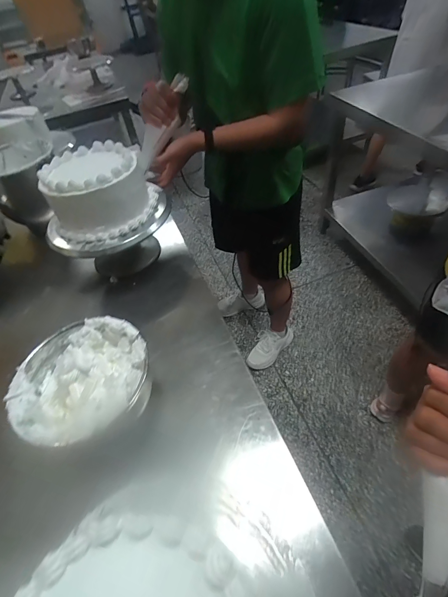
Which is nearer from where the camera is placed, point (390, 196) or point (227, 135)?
point (227, 135)

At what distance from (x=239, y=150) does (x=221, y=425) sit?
65.7 cm

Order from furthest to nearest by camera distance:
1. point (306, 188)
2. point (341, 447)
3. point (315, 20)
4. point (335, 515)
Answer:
point (306, 188), point (341, 447), point (335, 515), point (315, 20)

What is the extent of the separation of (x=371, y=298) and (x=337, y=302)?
178 mm

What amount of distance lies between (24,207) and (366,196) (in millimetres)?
1668

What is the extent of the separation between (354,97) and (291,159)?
3.231 ft

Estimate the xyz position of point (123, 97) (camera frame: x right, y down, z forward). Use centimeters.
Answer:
(-51.0, -102.1, 156.9)

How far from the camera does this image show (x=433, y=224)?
1.41 metres

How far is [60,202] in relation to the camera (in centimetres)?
61.2

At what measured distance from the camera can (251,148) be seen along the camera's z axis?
2.605 feet

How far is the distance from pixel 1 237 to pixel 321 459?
1311 mm

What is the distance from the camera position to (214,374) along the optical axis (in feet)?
1.89

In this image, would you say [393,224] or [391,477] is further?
[393,224]

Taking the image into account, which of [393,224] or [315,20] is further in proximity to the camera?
[393,224]

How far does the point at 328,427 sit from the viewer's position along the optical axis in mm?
1217

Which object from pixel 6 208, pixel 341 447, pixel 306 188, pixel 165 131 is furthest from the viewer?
pixel 306 188

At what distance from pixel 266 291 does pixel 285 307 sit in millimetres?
142

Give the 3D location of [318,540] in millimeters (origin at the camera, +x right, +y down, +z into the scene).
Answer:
(122, 314, 401)

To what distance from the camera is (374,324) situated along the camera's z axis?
1499mm

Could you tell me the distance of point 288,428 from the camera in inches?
48.52

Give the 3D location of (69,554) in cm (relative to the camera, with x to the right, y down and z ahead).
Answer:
(-12.2, 20.2, 24.4)

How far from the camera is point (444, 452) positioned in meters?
0.27

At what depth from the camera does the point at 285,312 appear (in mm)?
1318
